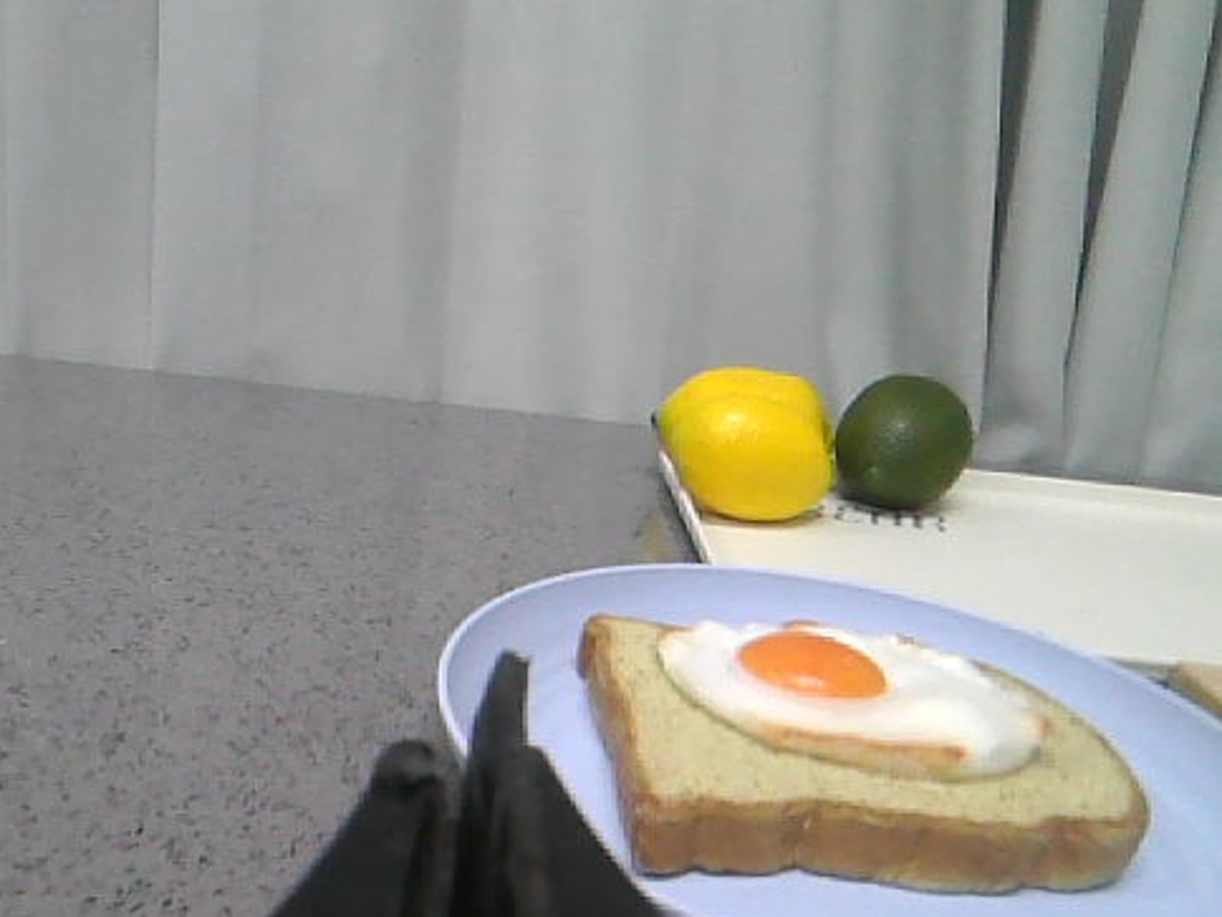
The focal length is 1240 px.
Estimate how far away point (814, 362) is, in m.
0.778
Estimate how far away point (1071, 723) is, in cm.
35.8
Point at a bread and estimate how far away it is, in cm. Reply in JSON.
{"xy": [713, 802], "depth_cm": 29.4}
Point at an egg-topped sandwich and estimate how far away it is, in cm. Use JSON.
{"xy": [773, 746], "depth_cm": 31.8}
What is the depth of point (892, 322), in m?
0.767
